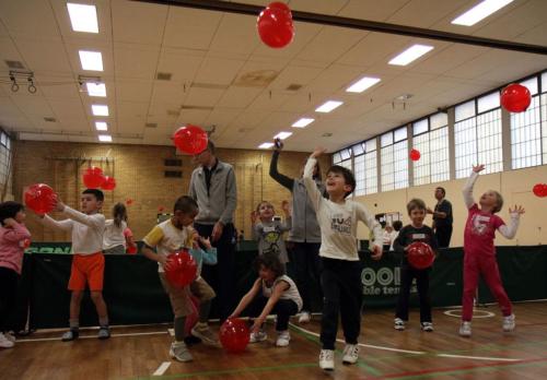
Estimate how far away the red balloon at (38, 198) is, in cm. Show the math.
Opposite edges: (24, 198), (57, 198)
Physical span: about 29.9 cm
Span in the image = 57 - 24 = 33 px
Focal length: about 450 px
Depth = focal length * physical span / span in the image = 450 * 29.9 / 33 = 407.7 cm
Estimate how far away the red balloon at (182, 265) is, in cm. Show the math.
Opposite edges: (181, 248), (181, 287)
Physical span: about 31.1 cm
Span in the image = 287 - 248 = 39 px
Depth = focal length * physical span / span in the image = 450 * 31.1 / 39 = 358.8 cm
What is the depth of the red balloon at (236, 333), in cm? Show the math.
Opposite edges: (234, 317), (234, 352)
Physical span: about 29.9 cm
Span in the image = 352 - 317 = 35 px
Depth = focal length * physical span / span in the image = 450 * 29.9 / 35 = 384.4 cm
